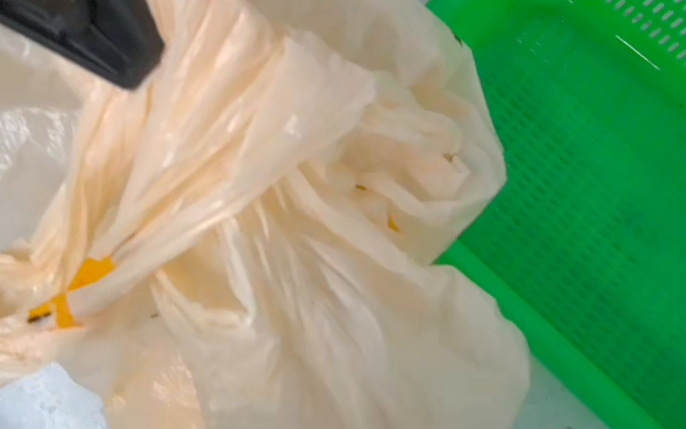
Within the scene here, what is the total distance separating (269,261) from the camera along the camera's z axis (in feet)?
0.376

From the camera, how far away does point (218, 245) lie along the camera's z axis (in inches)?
4.45

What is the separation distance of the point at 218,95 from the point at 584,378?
0.225 meters

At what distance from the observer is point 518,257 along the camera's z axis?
0.359m

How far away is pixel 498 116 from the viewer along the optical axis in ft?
1.229

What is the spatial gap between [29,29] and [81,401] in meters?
0.262

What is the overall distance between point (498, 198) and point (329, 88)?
28.5 centimetres

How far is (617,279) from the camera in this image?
368mm

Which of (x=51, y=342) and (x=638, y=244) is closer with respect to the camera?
(x=51, y=342)

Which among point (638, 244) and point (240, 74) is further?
point (638, 244)

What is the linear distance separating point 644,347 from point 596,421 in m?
0.054

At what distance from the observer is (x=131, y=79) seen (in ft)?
0.309

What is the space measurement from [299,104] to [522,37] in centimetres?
33.5

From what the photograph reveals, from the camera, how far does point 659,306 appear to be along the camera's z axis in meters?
0.369

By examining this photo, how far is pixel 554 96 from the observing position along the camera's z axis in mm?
385

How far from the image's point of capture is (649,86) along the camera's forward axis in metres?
0.397

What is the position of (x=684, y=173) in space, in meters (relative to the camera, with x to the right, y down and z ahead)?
(0.227, -0.026, 0.391)

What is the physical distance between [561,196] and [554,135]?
0.133 feet

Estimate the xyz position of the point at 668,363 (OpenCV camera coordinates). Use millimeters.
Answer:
(201, 87, 362)

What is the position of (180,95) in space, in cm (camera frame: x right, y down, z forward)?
(-3.1, -2.1, 9.3)
